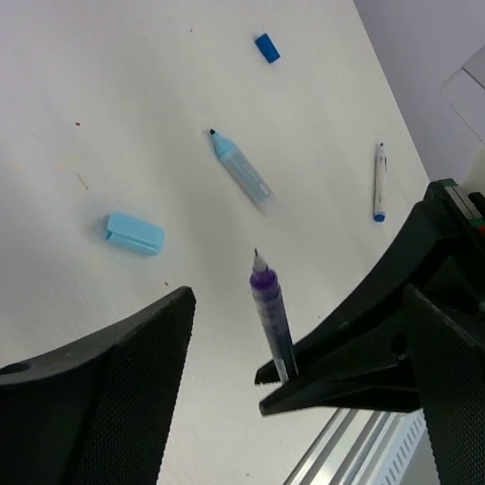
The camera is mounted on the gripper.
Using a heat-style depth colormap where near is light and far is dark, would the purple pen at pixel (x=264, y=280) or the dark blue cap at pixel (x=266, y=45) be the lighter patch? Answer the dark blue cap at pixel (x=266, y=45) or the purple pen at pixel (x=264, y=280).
the purple pen
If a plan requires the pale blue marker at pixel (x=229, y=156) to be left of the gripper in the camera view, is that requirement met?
yes
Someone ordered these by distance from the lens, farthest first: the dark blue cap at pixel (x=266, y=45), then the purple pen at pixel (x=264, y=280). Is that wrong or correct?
correct
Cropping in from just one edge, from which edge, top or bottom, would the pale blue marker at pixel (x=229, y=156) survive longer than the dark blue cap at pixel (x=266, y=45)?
top
